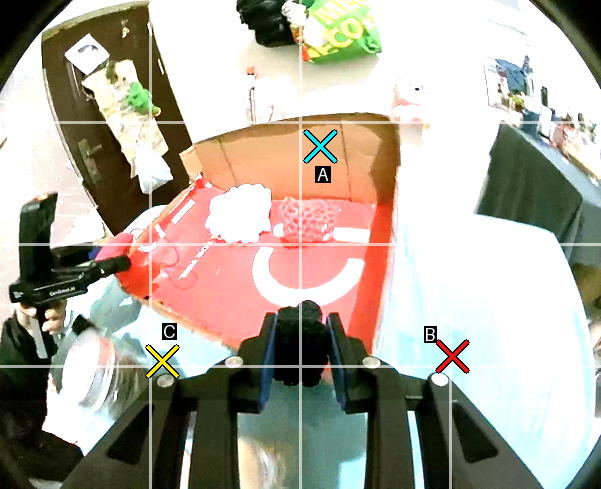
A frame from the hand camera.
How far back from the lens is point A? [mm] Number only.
294
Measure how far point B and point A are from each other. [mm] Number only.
300
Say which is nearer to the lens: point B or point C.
point B
